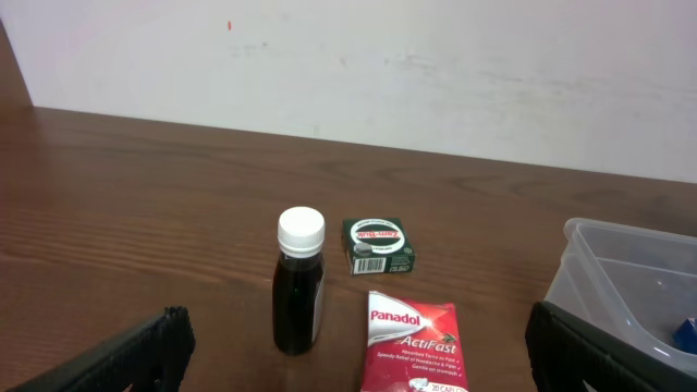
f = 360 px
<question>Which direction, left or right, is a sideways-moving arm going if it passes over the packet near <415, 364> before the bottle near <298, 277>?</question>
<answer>left</answer>
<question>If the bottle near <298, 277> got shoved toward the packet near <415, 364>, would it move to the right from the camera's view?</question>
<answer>yes</answer>
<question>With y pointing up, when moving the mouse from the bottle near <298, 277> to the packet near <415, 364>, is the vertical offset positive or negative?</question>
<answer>negative</answer>
